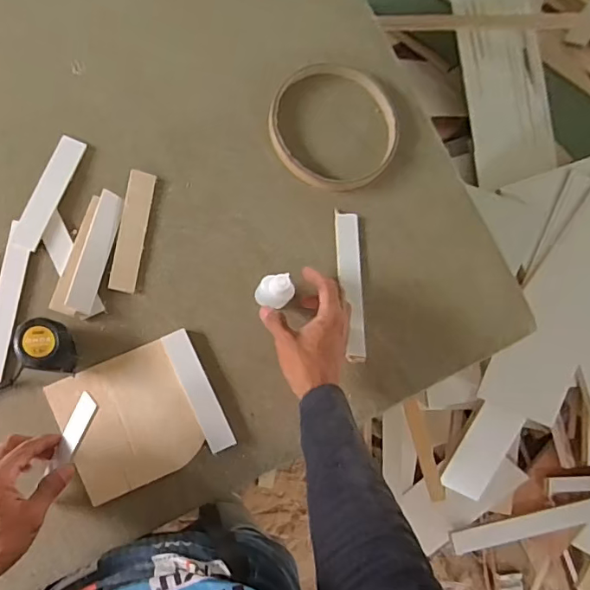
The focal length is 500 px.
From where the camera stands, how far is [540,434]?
4.300 feet

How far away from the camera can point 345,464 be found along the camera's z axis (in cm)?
46.1

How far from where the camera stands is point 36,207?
57.4cm

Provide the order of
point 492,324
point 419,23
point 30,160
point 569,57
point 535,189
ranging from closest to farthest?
1. point 30,160
2. point 492,324
3. point 535,189
4. point 419,23
5. point 569,57

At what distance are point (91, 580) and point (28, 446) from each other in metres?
0.146

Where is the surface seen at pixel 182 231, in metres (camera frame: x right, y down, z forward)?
(-0.140, -0.074, 0.623)

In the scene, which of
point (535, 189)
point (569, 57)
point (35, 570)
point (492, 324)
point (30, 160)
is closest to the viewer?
point (35, 570)

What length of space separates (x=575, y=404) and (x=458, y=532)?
0.393 metres

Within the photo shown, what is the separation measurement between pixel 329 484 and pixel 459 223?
41.0 centimetres

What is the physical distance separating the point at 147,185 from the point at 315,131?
0.227 metres

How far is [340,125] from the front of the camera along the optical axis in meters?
0.714

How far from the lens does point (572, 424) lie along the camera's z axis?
4.112 feet

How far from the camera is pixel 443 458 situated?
1.219 meters

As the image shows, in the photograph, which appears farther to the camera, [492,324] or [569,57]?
[569,57]

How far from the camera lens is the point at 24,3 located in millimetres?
614

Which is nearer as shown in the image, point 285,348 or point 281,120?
point 285,348

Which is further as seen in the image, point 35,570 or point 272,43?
point 272,43

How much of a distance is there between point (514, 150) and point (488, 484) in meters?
0.745

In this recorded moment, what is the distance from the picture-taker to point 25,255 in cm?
56.0

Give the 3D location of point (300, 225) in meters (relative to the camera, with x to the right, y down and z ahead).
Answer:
(0.001, -0.081, 0.669)

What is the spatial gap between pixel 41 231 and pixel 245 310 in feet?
0.849

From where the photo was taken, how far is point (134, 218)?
1.987ft

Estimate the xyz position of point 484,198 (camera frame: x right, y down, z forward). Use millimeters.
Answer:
(385, -188, 1229)
